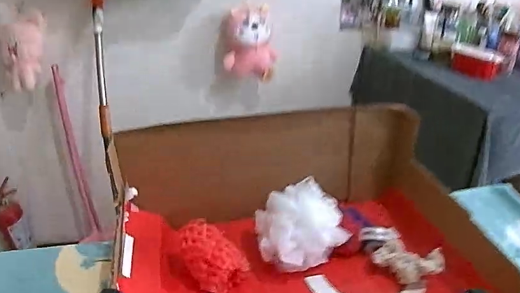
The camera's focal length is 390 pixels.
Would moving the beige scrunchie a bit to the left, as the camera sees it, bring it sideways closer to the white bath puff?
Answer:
yes
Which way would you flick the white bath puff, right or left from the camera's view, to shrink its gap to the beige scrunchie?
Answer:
right
